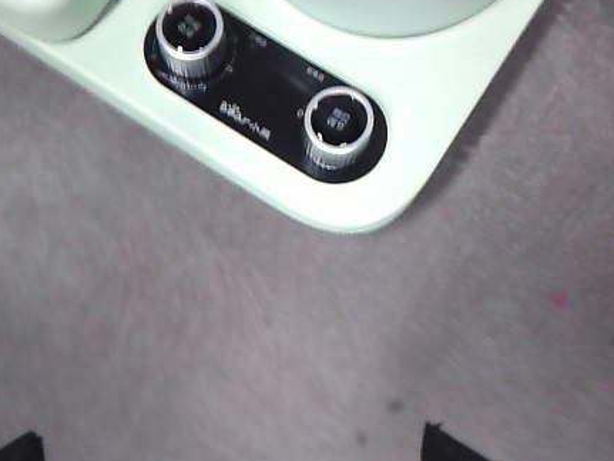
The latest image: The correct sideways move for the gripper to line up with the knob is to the left.
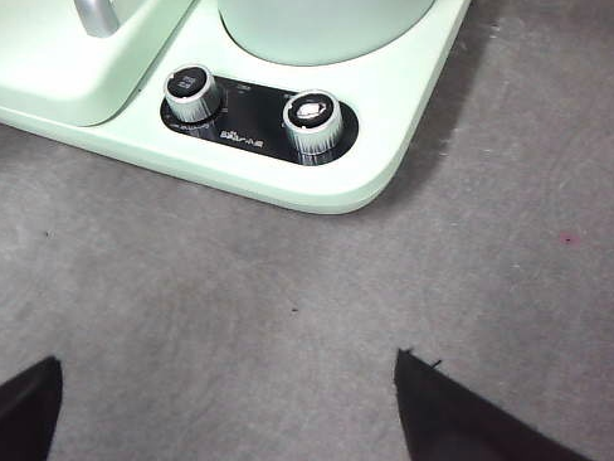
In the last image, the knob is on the left.
